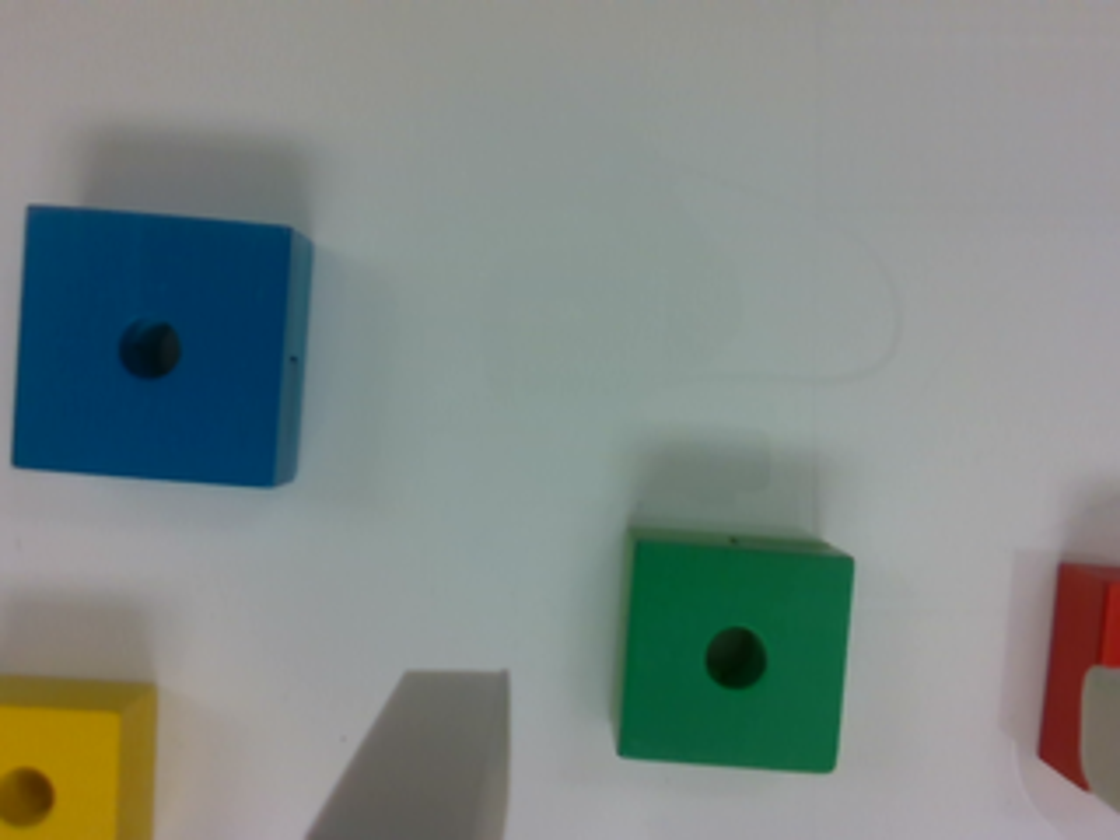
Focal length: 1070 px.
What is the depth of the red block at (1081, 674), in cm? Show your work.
Real span: about 5.8 cm
Edge pixels: (1070, 780), (1093, 568)
Span in the image = sqrt((1093 - 1070)^2 + (780 - 568)^2) = 213 px
Distance from the camera = focal length * real span / span in the image = 1070 * 5.8 / 213 = 29.1 cm
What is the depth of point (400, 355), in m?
0.30
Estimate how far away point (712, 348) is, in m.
0.30
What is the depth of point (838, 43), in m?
0.30
